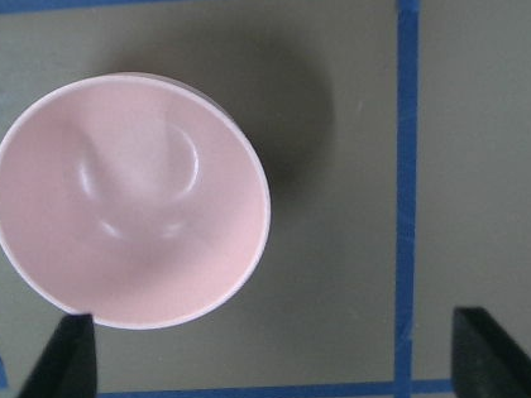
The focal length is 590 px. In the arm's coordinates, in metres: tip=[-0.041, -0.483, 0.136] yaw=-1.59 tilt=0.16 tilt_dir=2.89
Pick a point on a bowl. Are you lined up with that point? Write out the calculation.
Bowl: pixel (129, 187)
Going straight down, the gripper lands at: (263, 196)
Gap right in the picture: about -0.068 m
Gap up in the picture: about -0.015 m
Picture right, in the arm's axes = (cos(yaw), sin(yaw)) = (cos(-1.59), sin(-1.59)) = (-0.019, -1.000)
Picture up, in the arm's axes = (-sin(yaw), cos(yaw)) = (1.000, -0.019)
Move = gap right * picture right + gap up * picture up = -0.068 * (-0.019, -1.000) + (-0.015) * (1.000, -0.019) = (-0.014, 0.068) m
Target = tip + move = (-0.041, -0.483) + (-0.014, 0.068) = (-0.055, -0.415) m
Distance to move = sqrt((-0.014)^2 + 0.068^2) = 0.069 m
Lined up (within 0.02 m)? 0.069 >= 0.02, so no
